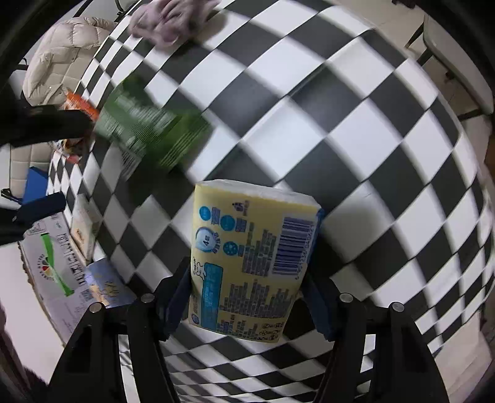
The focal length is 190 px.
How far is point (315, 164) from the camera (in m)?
0.117
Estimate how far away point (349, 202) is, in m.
0.115
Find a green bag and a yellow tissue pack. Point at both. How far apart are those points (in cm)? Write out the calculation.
Green bag: pixel (145, 127), depth ≈ 10.5 cm
Yellow tissue pack: pixel (250, 263), depth ≈ 8.6 cm
Gap across the image ≈ 10.5 cm
Depth gap = 10.5 - 8.6 = 1.9 cm
Straight-line distance = sqrt(gap across the image^2 + depth gap^2) = sqrt(10.5^2 + 1.9^2) = 10.7 cm
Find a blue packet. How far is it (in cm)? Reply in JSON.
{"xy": [105, 285], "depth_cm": 17.0}
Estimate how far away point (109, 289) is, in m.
0.171
